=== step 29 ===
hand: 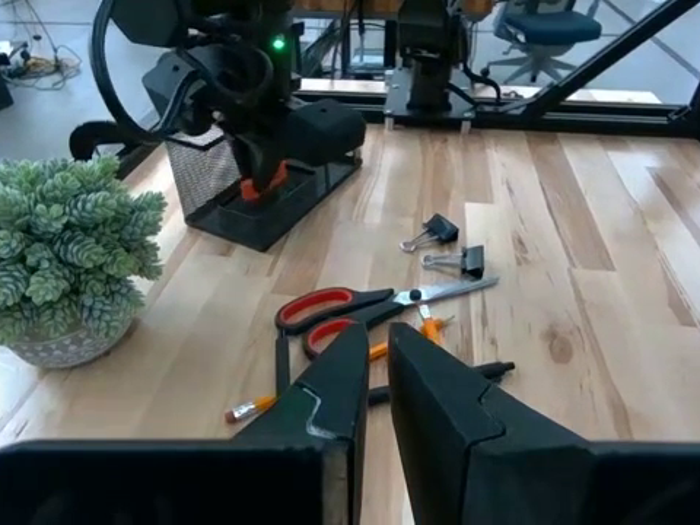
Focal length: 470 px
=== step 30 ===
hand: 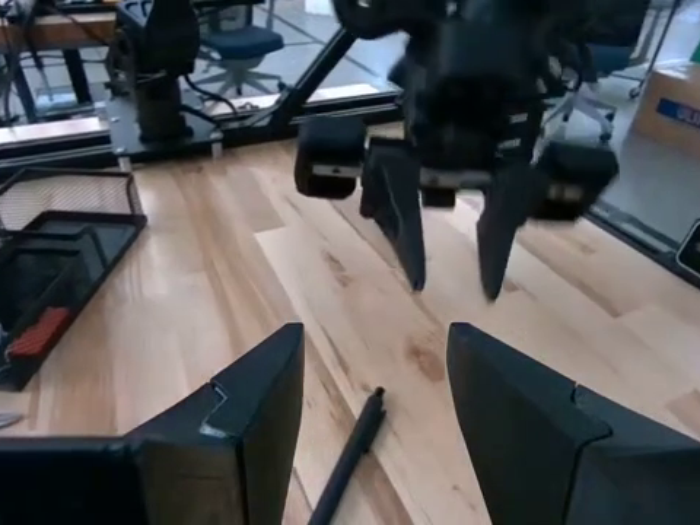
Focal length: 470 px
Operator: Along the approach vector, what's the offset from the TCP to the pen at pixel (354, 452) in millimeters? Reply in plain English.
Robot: Along the gripper's pointing direction, the pen at pixel (354, 452) lies ahead of the fingertips by 116 mm.
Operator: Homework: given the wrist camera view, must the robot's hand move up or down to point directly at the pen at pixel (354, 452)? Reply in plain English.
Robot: To face the pen at pixel (354, 452) head-on, the arm should shift in its camera frame down.
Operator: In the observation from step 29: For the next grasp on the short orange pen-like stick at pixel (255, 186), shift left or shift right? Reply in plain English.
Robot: To grasp the short orange pen-like stick at pixel (255, 186), the jaws have to slide left.
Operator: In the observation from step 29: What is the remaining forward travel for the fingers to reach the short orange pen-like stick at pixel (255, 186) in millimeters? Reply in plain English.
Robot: Looking down the gripper's axis, the fingertips are behind the short orange pen-like stick at pixel (255, 186) by 381 mm.
